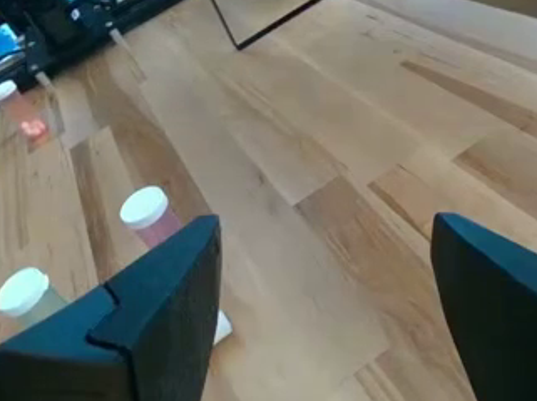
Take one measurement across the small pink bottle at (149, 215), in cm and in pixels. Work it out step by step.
True span ≈ 2.3 cm
Edges: (131, 228), (167, 204)
Span in the image = √((167 − 131)² + (228 − 204)²) = 43 px
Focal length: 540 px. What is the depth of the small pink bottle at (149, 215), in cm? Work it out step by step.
Distance from the camera = focal length × true span / span in the image = 540 × 2.3 / 43 = 28.9 cm
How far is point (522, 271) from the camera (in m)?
0.08
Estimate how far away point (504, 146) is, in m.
0.32
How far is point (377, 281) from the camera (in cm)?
28.0
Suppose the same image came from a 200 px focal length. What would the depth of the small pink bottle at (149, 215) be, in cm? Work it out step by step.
Distance from the camera = focal length × true span / span in the image = 200 × 2.3 / 43 = 10.7 cm
